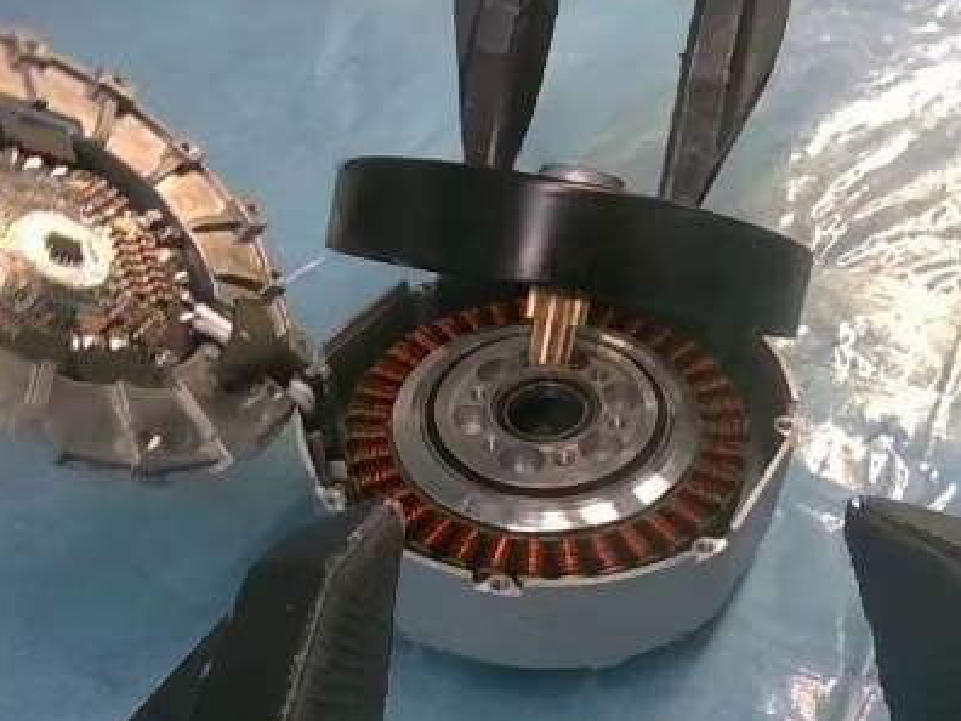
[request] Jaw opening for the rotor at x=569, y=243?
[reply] Maybe 15mm.
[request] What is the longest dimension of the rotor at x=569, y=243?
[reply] 82mm, roughly.
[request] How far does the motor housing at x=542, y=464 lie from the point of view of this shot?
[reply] About 172mm.
